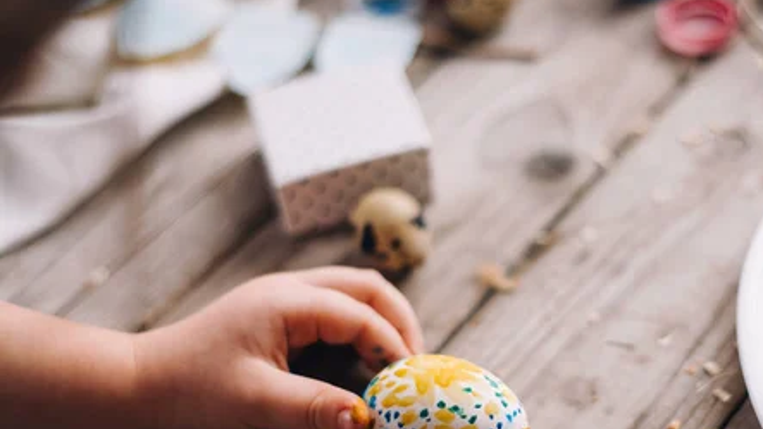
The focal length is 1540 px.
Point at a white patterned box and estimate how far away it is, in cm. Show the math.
Location: (341, 143)
Opposite edges: (266, 167), (422, 116)
Apparent size = √((422 − 266)² + (167 − 116)²) = 164 px
Physical size ≈ 6.6 cm
Distance = focal length × physical size / apparent size = 1540 × 6.6 / 164 = 62.0 cm
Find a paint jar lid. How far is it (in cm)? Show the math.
Location: (696, 23)
Opposite edges: (657, 28), (738, 18)
Apparent size = √((738 − 657)² + (28 − 18)²) = 82 px
Physical size ≈ 3.7 cm
Distance = focal length × physical size / apparent size = 1540 × 3.7 / 82 = 69.5 cm
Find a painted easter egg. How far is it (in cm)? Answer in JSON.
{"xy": [445, 424], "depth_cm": 49.6}
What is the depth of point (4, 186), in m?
0.628
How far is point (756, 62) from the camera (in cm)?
68.1
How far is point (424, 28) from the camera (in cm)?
71.2
